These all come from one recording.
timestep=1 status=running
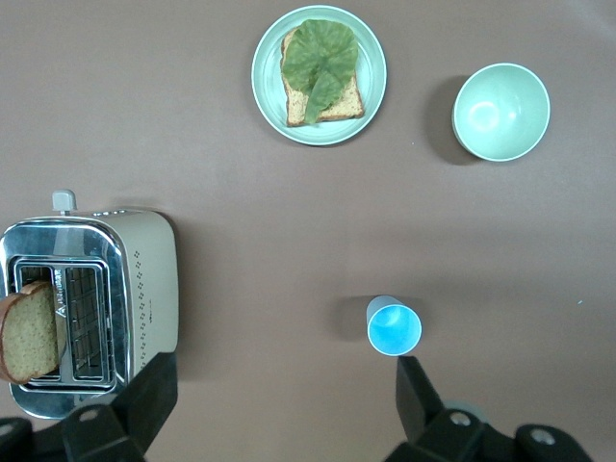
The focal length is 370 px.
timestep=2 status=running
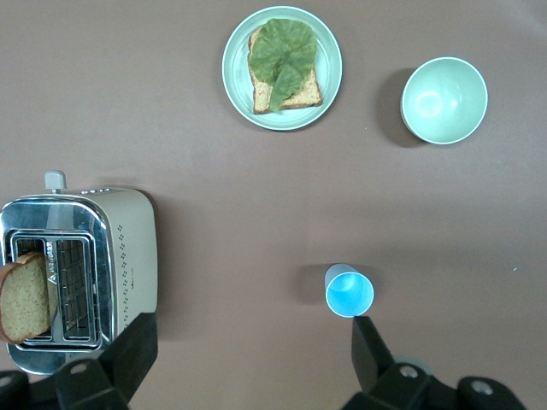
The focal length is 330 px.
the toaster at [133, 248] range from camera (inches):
19.6
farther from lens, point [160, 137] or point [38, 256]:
point [160, 137]
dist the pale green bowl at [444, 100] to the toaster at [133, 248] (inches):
22.1
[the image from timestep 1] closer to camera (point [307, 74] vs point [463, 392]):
point [307, 74]
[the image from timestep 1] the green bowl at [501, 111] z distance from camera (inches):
22.0
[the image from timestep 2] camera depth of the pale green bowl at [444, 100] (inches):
22.0
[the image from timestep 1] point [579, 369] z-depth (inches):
24.6
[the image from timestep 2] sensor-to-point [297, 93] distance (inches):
21.7
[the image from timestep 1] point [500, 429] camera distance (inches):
25.2
